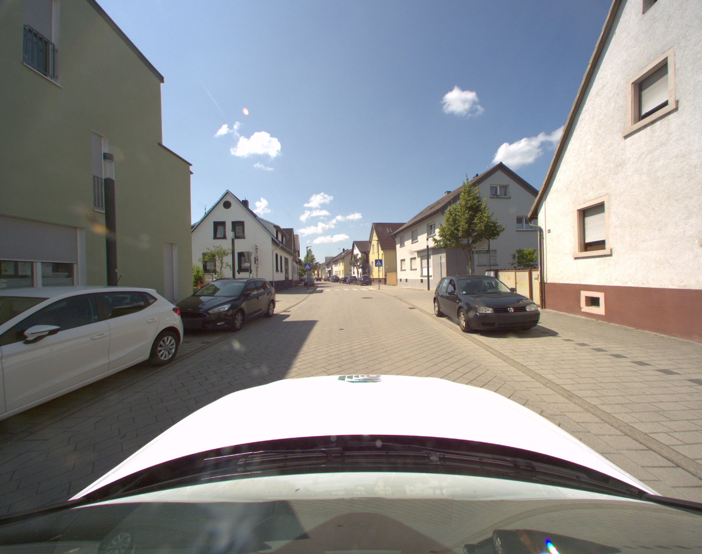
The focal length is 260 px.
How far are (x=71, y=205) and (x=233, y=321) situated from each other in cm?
531

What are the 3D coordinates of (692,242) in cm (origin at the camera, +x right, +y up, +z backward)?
(656, 63, -511)

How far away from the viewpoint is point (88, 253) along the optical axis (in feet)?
24.6

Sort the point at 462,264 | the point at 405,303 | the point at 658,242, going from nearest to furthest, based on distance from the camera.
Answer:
the point at 658,242, the point at 405,303, the point at 462,264

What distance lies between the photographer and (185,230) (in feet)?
38.1

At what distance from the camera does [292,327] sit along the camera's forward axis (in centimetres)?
789

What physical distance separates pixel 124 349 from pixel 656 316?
33.6 feet

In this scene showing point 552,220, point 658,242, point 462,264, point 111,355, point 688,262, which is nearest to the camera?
point 111,355

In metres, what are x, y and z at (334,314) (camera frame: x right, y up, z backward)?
(-0.83, -1.50, -10.24)

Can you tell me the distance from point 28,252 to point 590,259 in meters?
14.6

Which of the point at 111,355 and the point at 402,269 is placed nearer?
the point at 111,355

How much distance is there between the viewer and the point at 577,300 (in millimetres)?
8092

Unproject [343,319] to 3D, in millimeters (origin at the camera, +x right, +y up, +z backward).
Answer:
(-398, -1457, -8738)

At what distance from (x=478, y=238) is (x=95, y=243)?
53.1 ft

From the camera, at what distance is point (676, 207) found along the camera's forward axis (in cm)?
537

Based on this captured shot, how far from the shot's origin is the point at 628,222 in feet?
20.9

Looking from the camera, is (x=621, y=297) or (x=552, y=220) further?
(x=552, y=220)

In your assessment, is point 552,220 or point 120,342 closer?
point 120,342

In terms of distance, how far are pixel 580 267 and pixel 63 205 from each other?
1457cm

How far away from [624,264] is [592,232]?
4.97 feet

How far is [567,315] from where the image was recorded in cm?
806

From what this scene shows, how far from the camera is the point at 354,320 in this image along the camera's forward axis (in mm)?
8525

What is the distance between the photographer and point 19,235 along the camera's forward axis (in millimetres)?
6109
